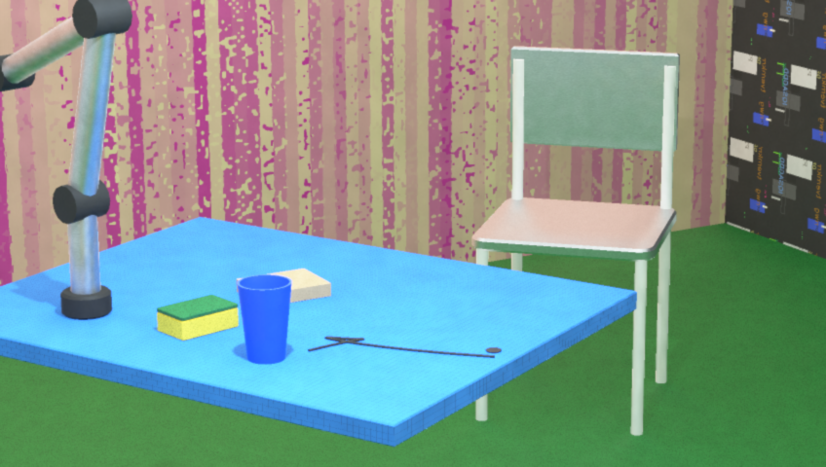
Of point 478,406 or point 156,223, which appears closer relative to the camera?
point 478,406

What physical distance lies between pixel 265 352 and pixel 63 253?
2896 mm

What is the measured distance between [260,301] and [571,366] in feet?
8.73

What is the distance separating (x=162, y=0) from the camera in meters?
5.47

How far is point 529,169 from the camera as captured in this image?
6.21m

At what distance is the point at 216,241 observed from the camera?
3315 mm

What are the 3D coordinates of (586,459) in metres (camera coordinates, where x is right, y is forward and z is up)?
(0.401, 4.623, -0.522)

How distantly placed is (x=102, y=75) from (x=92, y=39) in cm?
5.5

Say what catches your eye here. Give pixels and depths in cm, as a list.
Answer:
- cup (265, 316): 268.9 cm

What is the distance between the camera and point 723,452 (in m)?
4.66

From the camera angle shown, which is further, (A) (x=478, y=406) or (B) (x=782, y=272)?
(B) (x=782, y=272)

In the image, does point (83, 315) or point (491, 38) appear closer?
point (83, 315)

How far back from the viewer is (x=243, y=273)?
10.280 feet

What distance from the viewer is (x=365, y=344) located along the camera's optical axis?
9.143 ft

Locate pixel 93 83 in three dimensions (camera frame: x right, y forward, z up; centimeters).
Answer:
(-44.6, 279.8, 21.0)

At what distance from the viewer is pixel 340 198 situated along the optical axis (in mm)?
5895

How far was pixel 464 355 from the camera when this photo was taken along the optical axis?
2.74 metres

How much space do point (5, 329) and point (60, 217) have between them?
178 mm
